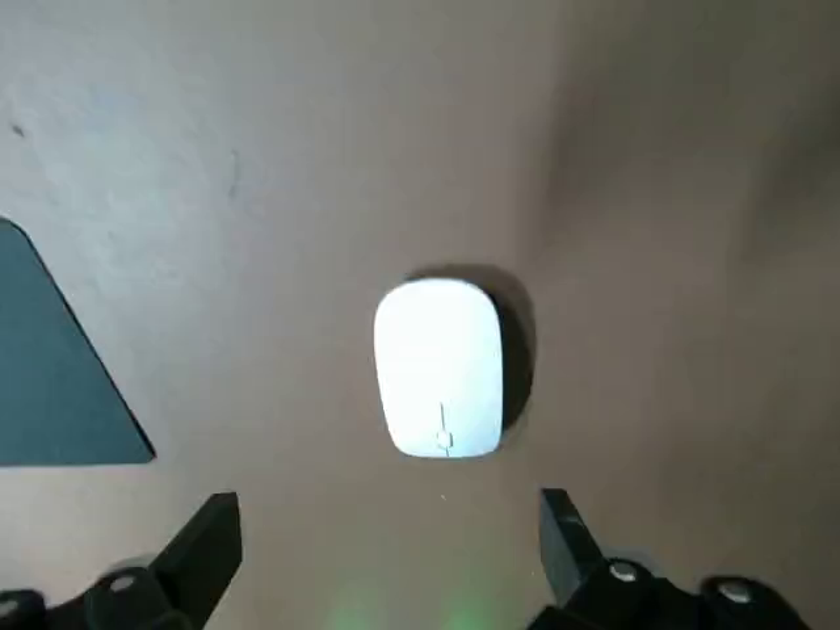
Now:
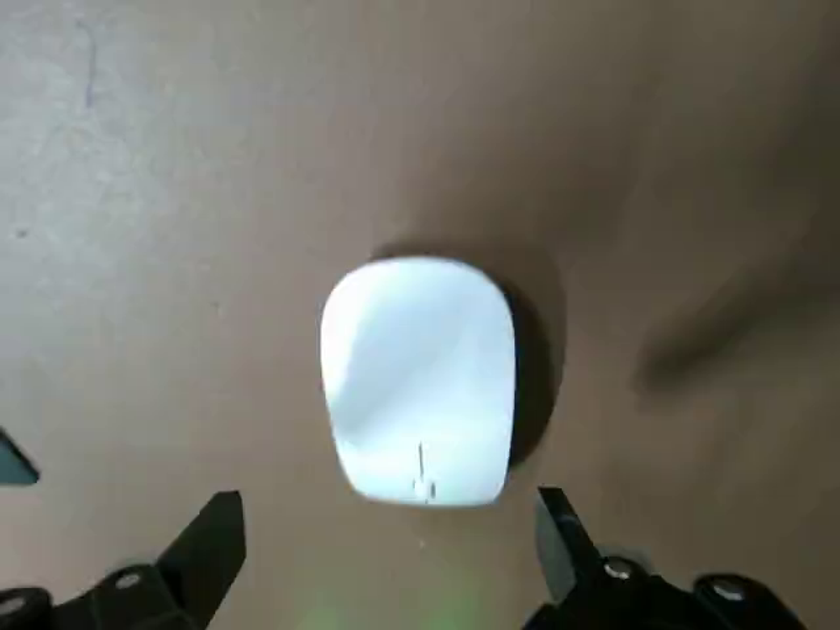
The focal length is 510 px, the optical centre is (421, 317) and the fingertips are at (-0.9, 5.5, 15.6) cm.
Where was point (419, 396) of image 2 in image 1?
[439, 373]
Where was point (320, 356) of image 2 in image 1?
[374, 350]
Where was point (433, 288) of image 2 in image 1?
[445, 300]
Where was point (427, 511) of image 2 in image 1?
[448, 462]
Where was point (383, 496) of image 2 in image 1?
[416, 451]
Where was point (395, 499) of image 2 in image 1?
[425, 453]
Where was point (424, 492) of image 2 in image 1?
[445, 442]
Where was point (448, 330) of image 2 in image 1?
[456, 326]
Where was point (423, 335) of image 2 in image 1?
[440, 330]
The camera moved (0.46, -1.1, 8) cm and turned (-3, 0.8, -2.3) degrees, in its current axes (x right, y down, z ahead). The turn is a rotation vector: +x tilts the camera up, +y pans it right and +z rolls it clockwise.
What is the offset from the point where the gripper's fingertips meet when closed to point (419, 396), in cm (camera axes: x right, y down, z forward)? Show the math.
Same point in image 1: (439, 373)
Lens distortion: small
Corrected for the turn = (439, 373) rotated by (3, -0.8, 2.3) degrees = (430, 347)
Parallax in y = 347 - 396 = -49 px
Pixels from centre = 347 - 317 = 30 px
Depth = (focal length * move down - pixels from centre * move ahead) / parallax = (510 * (-1.1) - 30 * 8) / (-49) = (-561 - 240) / (-49) = -801 / (-49) = 16.3 cm
Right of the camera = (x - centre x) * depth / focal length = (419 - 421) * 16.3 / 510 = -0.1 cm
Down from the camera = (y - centre y) * depth / focal length = (396 - 317) * 16.3 / 510 = 2.5 cm
Offset = (right, down, depth) - fingertips = (-0.1, 2.5, 16.3) - (-0.9, 5.5, 15.6) = (0.8, -3.0, 0.7) cm
Between the fingers? no
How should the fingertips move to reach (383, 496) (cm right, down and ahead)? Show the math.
Same point in image 1: (416, 451)
Lens distortion: small
Corrected for the turn = (416, 451) rotated by (3, -0.8, 2.3) degrees = (404, 422)
Parallax in y = 422 - 496 = -74 px
Pixels from centre = 422 - 317 = 105 px
Depth = (focal length * move down - pixels from centre * move ahead) / parallax = (510 * (-1.1) - 105 * 8) / (-74) = (-561 - 840) / (-74) = -1401 / (-74) = 18.9 cm
Right of the camera = (x - centre x) * depth / focal length = (383 - 421) * 18.9 / 510 = -1.4 cm
Down from the camera = (y - centre y) * depth / focal length = (496 - 317) * 18.9 / 510 = 6.6 cm
Offset = (right, down, depth) - fingertips = (-1.4, 6.6, 18.9) - (-0.9, 5.5, 15.6) = (-0.5, 1.1, 3.3) cm
Between the fingers? no
